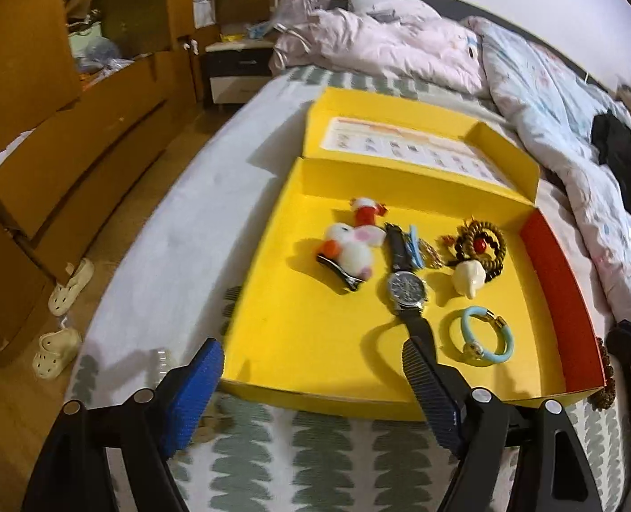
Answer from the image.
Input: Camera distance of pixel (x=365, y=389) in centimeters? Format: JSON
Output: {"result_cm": 18.9}
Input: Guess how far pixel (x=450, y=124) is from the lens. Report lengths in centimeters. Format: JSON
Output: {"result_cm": 46.3}
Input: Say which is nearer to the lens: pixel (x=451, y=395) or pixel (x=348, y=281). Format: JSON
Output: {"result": "pixel (x=451, y=395)"}
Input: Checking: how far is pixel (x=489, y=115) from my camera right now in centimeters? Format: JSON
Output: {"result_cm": 58.7}
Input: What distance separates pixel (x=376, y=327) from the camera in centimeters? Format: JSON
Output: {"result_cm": 22.4}
